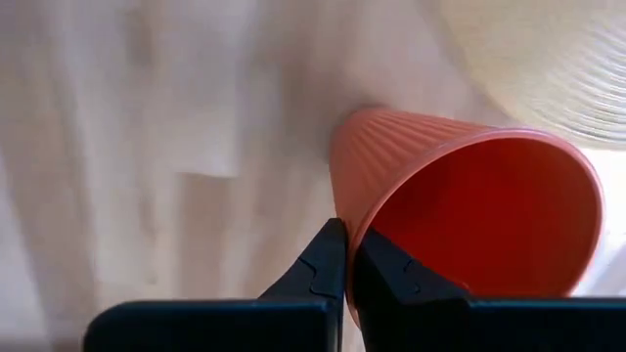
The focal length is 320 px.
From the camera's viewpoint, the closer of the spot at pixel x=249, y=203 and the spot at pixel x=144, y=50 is the spot at pixel x=144, y=50.
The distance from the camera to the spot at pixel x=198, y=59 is 0.164 m.
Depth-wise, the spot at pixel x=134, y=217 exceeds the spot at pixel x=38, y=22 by 0.055 m.
